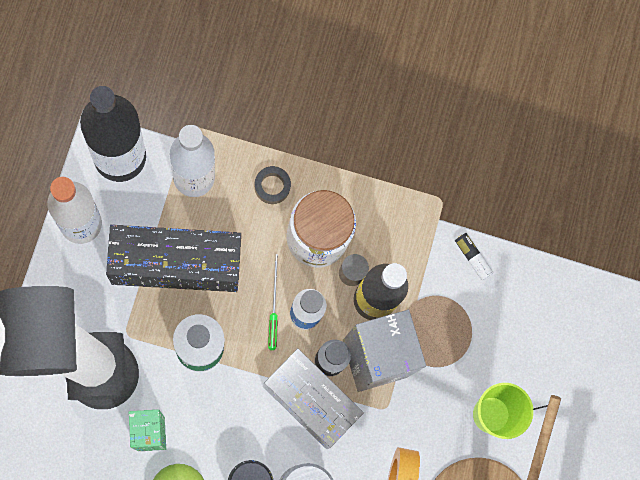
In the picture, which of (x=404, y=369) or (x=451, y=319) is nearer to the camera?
(x=404, y=369)

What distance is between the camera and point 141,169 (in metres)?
1.954

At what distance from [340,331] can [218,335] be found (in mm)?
210

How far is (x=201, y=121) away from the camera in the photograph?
266.7cm

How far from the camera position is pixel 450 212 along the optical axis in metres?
2.671

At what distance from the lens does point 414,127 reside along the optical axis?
269.7 centimetres

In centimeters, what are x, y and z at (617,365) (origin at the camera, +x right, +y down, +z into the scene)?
(42.7, 18.0, 196.1)

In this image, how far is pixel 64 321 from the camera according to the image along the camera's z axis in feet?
4.439

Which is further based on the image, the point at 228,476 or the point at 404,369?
the point at 228,476

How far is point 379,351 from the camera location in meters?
1.744

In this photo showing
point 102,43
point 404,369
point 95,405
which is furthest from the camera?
point 102,43

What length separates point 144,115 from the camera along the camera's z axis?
8.730 feet

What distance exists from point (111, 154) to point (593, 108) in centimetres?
125.4

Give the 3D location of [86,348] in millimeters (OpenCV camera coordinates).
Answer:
(-258, 120, 1512)

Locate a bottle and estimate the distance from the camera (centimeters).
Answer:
(307, 309), 180.0 centimeters

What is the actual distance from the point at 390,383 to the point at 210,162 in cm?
40.7

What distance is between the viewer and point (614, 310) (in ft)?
6.480

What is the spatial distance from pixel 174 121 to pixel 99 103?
1.001 meters
